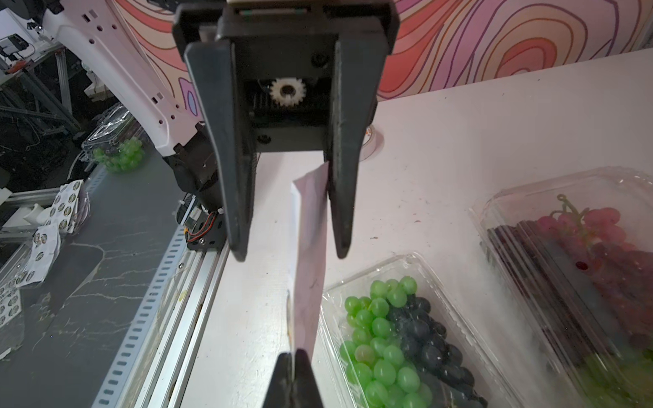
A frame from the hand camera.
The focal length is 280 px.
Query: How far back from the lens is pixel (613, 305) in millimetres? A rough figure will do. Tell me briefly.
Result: Roughly 264 mm.
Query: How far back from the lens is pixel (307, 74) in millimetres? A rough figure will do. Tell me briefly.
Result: Roughly 129 mm.
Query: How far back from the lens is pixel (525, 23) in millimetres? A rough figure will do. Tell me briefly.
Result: Roughly 579 mm.
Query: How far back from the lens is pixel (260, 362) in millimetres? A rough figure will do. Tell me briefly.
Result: Roughly 337 mm.
